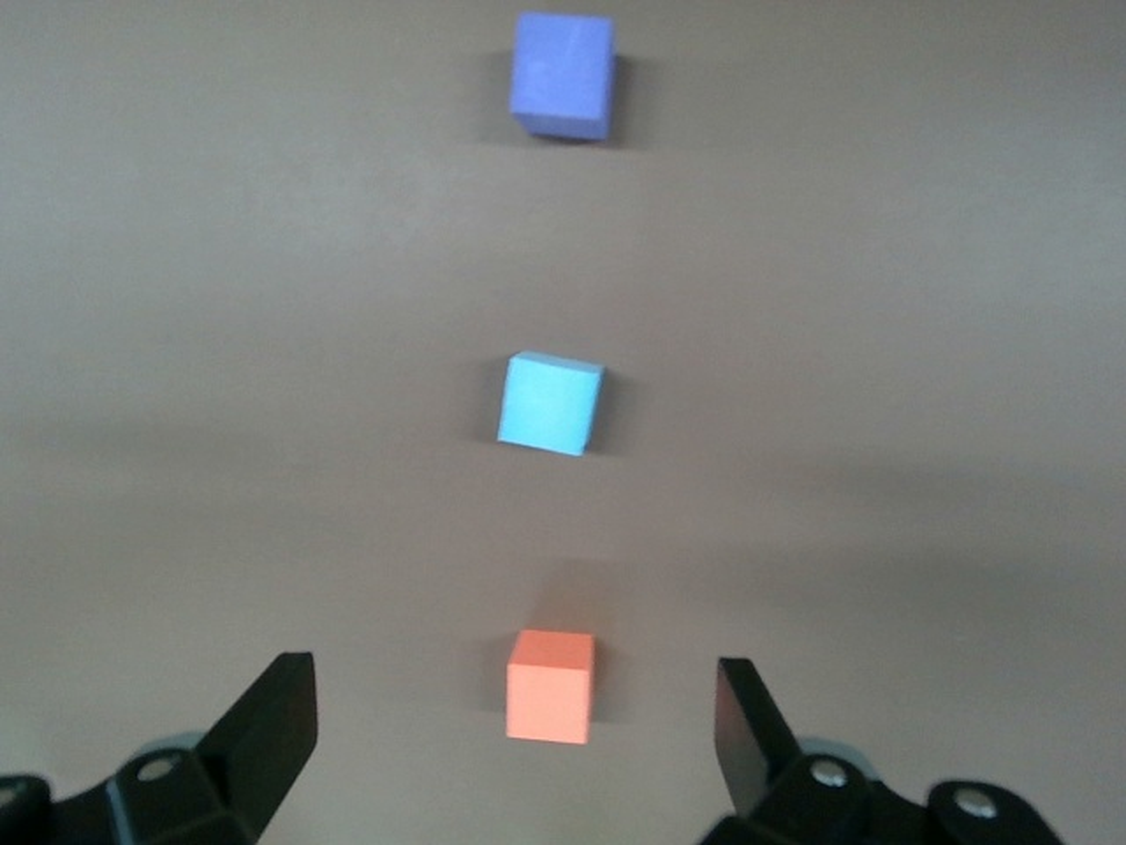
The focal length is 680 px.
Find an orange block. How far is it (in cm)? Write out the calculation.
Position in the image: (551, 685)
Edge pixels: (545, 740), (554, 631)
Size in pixels = √((554 − 545)² + (740 − 631)²) = 109 px
Real size ≈ 8.3 cm
Depth = focal length × real size ÷ size in pixels = 680 × 8.3 ÷ 109 = 51.8 cm
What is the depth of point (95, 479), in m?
0.591
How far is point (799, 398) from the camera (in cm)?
51.7
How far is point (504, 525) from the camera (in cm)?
56.0
